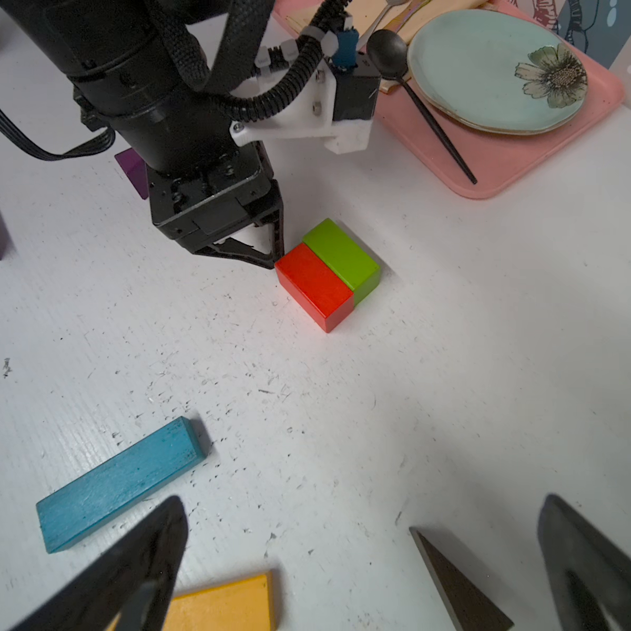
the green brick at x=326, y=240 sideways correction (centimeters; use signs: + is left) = +3.2
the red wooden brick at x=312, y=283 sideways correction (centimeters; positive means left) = +4.1
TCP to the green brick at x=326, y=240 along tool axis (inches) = 8.3
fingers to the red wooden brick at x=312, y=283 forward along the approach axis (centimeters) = 18.2
